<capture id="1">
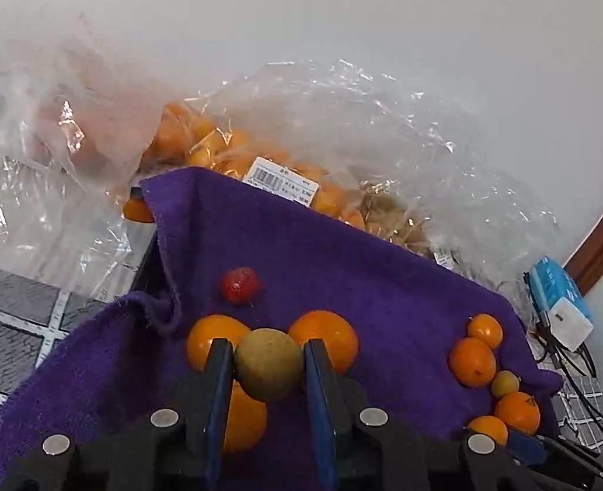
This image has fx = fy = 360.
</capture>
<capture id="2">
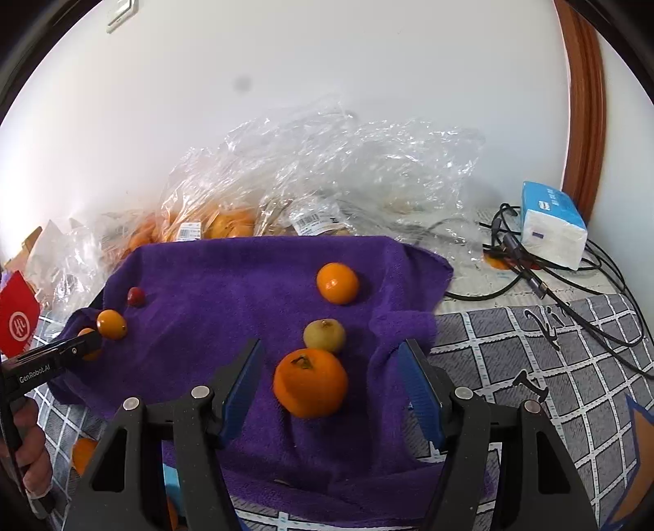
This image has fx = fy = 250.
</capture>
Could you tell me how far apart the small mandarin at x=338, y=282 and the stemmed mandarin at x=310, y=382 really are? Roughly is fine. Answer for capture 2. 0.09 m
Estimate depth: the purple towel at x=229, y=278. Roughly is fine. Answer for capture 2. 0.25 m
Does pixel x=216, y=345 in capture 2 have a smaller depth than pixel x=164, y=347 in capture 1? Nope
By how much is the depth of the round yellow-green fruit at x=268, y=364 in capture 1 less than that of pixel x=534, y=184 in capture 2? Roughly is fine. 0.17 m
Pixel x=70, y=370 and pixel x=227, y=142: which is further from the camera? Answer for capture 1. Pixel x=227, y=142
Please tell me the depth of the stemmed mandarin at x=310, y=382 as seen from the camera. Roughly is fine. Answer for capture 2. 0.12 m
